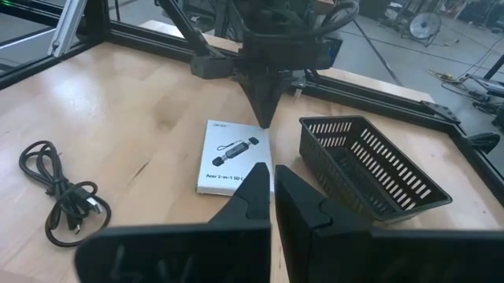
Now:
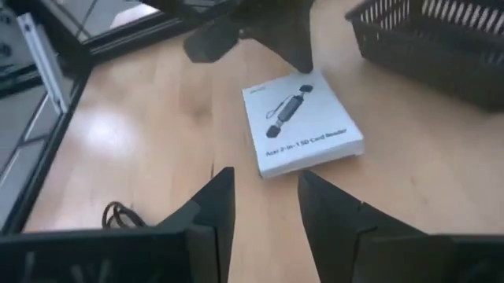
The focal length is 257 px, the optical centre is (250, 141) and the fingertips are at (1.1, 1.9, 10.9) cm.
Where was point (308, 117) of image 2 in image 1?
[246, 162]
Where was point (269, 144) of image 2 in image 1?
[211, 169]
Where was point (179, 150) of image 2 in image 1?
[128, 139]
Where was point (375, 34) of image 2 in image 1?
[313, 144]
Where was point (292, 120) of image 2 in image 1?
[234, 159]
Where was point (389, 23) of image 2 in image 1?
[327, 143]
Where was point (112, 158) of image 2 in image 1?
[65, 115]
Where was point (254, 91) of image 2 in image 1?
[217, 125]
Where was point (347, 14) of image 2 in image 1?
[301, 119]
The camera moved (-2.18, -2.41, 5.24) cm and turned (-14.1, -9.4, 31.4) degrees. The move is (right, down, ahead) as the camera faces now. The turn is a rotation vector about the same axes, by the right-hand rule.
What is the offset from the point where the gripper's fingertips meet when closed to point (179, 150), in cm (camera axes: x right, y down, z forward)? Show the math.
Same point in image 1: (128, 139)
Lens distortion: small
With the camera's turn undone = (128, 139) rotated by (14.1, 9.4, -31.4) degrees = (174, 130)
Disparity in y = 130 - 150 = -20 px
Pixels from centre = 130 - 141 = -11 px
Depth = (focal length × move down - pixels from centre × move ahead) / disparity = (257 × (-2.41) - (-11) × 5.24) / (-20) = (-619.37 - (-57.64)) / (-20) = -561.73 / (-20) = 28.1 cm
Right of the camera = (x - centre x) × depth / focal length = (179 - 250) × 28.1 / 257 = -7.8 cm
Down from the camera = (y - centre y) × depth / focal length = (150 - 141) × 28.1 / 257 = 1.0 cm
From the fingertips = (right, down, depth) - fingertips = (-7.8, 1.0, 28.1) - (1.1, 1.9, 10.9) = (-8.9, -0.9, 17.2) cm
Between the fingers? no
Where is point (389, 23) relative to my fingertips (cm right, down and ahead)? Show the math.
Same point in image 1: (327, 143)
Lens distortion: small
With the camera's turn undone = (327, 143) rotated by (14.1, 9.4, -31.4) degrees = (349, 21)
Disparity in x = 349 - 389 = -40 px
Pixels from centre = 349 - 250 = 99 px
Depth = (focal length × move right - pixels from centre × move ahead) / disparity = (257 × (-2.18) - 99 × 5.24) / (-40) = (-560.26 - 518.76) / (-40) = -1079.02 / (-40) = 27.0 cm
Right of the camera ≈ 14.7 cm
Down from the camera ≈ -12.6 cm
From the fingertips = (right, down, depth) - fingertips = (14.7, -12.6, 27.0) - (1.1, 1.9, 10.9) = (13.6, -14.5, 16.1) cm
Between the fingers? no
